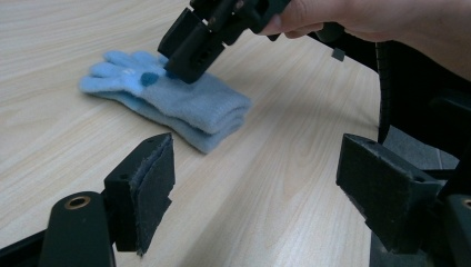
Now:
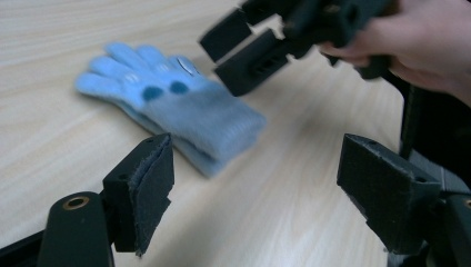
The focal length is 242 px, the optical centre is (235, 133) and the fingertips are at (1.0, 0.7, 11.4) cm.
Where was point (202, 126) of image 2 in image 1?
[194, 106]
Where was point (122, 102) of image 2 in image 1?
[123, 92]
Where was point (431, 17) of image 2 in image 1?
out of view
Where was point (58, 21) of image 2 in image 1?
[57, 37]
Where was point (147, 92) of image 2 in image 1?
[144, 78]
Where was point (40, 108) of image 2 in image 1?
[51, 108]
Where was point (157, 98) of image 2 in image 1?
[153, 83]
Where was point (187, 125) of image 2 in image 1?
[181, 105]
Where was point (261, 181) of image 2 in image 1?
[252, 155]
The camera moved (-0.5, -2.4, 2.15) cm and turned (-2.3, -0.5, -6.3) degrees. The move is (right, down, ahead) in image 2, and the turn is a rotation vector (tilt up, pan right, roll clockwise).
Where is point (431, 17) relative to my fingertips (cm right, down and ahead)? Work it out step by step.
Same point in image 1: out of view, so can't triangulate
Estimated depth ≈ 14.5 cm
Right of the camera ≈ 11.9 cm
Down from the camera ≈ -7.0 cm
Offset = (right, down, depth) − fingertips = (11.9, -7.0, 14.5) − (1.0, 0.7, 11.4) = (10.9, -7.7, 3.1) cm
Between the fingers? no
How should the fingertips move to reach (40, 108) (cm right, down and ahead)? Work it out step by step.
Same point in image 1: (51, 108)
Lens distortion: small
Corrected for the turn = (51, 108) rotated by (2.3, 0.5, 6.3) degrees = (57, 78)
Disparity in y = 78 − 108 = -30 px
Pixels from centre = 78 − 133 = -55 px
Depth = (focal length × move down − pixels from centre × move ahead) ÷ disparity = (242 × (-2.4) − (-55) × 2.15) ÷ (-30) = (-580.8 − (-118.25)) ÷ (-30) = -462.55 ÷ (-30) = 15.4 cm
Right of the camera ≈ -12.6 cm
Down from the camera ≈ -1.6 cm
Offset = (right, down, depth) − fingertips = (-12.6, -1.6, 15.4) − (1.0, 0.7, 11.4) = (-13.6, -2.3, 4.0) cm
Between the fingers? no
